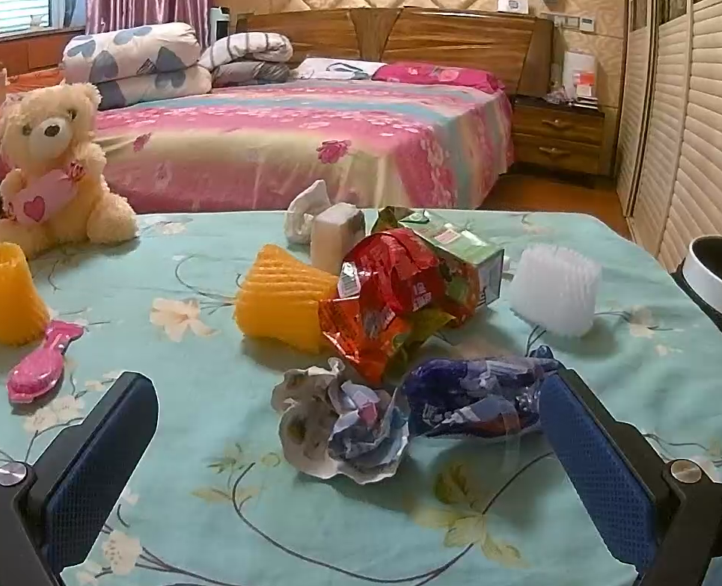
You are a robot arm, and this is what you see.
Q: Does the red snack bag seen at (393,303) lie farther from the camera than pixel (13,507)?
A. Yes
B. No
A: A
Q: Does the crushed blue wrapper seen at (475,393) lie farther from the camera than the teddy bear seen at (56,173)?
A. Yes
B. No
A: B
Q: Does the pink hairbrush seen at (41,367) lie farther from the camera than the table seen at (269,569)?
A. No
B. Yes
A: B
